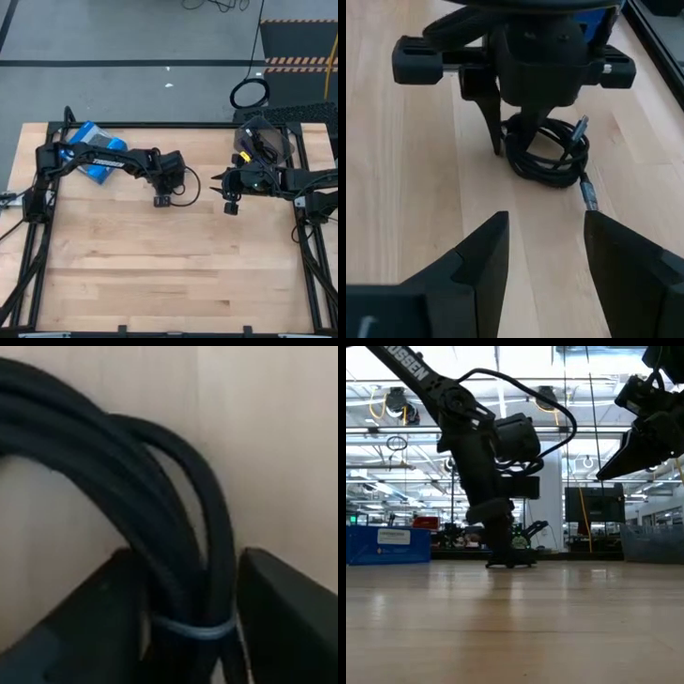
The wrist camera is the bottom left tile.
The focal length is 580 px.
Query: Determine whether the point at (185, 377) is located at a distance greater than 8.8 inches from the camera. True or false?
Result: False.
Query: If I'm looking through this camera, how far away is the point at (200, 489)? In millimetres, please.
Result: 93 millimetres.
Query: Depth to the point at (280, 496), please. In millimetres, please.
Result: 104 millimetres.
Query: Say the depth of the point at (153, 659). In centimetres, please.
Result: 9.3 centimetres.
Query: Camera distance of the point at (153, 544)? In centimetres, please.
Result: 9.0 centimetres.
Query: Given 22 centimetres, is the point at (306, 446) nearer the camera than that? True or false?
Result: True.
